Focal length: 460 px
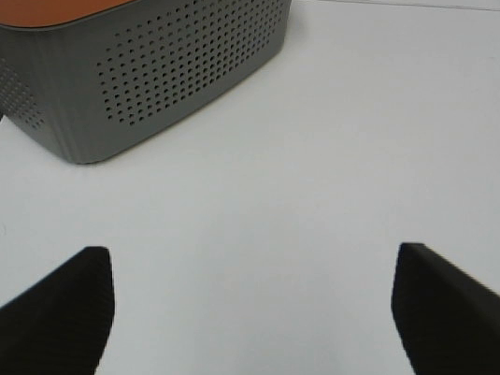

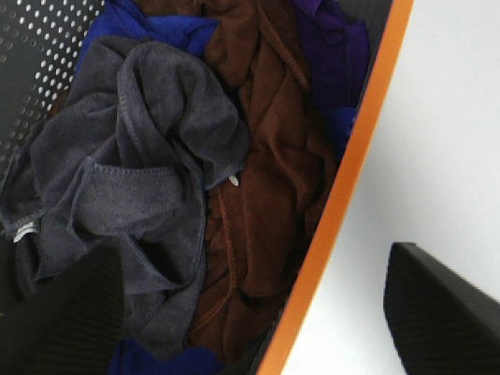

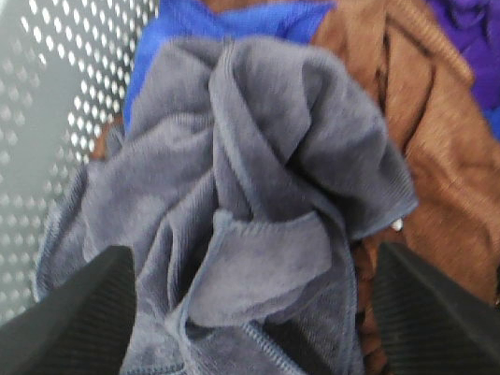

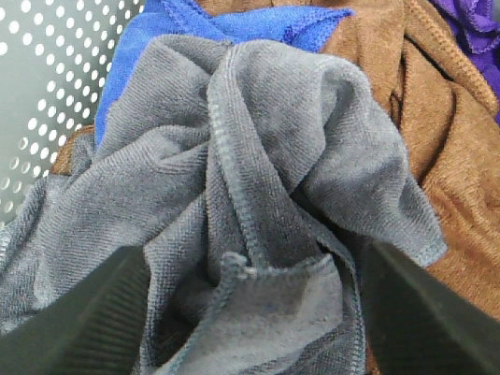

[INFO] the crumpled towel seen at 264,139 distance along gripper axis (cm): 7.4
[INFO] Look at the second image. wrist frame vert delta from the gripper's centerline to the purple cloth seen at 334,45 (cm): up 2.1
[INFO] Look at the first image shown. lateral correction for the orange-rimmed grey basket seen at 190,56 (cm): left 5.6
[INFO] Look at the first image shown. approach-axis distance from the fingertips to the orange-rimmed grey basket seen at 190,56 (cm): 36.1
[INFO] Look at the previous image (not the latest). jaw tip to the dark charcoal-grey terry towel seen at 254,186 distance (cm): 10.1
